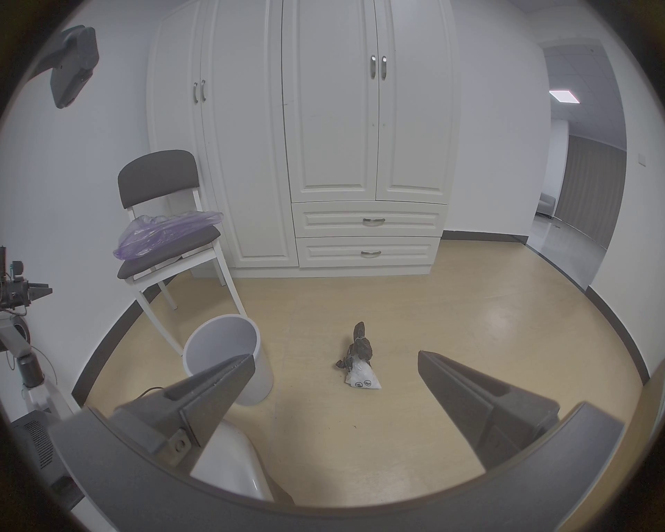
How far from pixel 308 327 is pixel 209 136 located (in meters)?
0.994

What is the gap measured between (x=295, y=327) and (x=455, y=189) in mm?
1572

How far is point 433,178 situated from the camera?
2.417ft

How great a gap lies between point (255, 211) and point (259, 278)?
421 millimetres

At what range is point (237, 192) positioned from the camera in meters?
0.772

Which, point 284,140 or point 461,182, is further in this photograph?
point 461,182

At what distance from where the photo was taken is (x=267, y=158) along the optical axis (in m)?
0.696

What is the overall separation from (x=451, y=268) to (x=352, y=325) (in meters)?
0.838

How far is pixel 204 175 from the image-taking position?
28.05 inches

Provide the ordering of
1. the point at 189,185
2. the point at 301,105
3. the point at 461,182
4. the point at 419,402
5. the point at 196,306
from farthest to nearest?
the point at 461,182, the point at 196,306, the point at 189,185, the point at 301,105, the point at 419,402

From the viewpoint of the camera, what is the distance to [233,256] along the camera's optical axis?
96.8 centimetres

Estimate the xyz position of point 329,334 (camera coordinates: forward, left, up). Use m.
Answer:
(0.716, 0.011, -0.282)

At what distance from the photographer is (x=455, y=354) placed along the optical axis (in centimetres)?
58.7

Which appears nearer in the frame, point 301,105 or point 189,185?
point 301,105

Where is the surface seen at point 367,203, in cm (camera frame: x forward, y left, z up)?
(81.3, -16.4, 29.6)

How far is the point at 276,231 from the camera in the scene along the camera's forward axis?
2.921 ft

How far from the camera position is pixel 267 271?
40.65 inches

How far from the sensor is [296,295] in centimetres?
92.4

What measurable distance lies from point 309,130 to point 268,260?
2.265ft

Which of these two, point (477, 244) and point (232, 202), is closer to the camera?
point (232, 202)

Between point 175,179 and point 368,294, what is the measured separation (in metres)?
1.101

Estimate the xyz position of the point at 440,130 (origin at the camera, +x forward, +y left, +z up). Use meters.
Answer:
(0.610, -0.482, 0.611)

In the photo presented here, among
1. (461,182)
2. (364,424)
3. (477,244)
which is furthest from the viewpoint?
(477,244)
